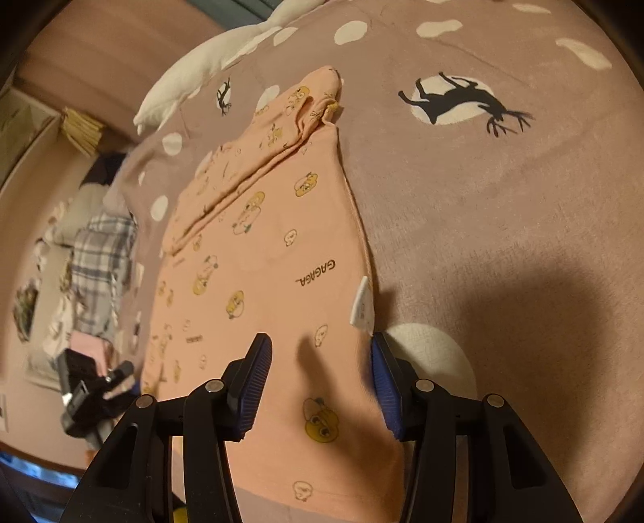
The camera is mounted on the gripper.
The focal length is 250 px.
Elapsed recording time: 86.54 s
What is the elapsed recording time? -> The elapsed recording time is 86.54 s.
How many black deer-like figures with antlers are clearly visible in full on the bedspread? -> One such figure is clearly visible in full.
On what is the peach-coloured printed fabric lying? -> The peach-coloured printed fabric is lying on the spotted bedspread.
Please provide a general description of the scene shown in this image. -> A peach-coloured piece of fabric with small yellow printed figures lies partly folded on a spotted bedspread. Two dark gripper fingers with blue pads extend over it from the lower edge of the view. A pile of clothing or cloth, including a plaid item, is visible in the background on the left.
Now determine: the surface at [116, 203] or the surface at [207, 270], which is farther from the camera? -> the surface at [116, 203]
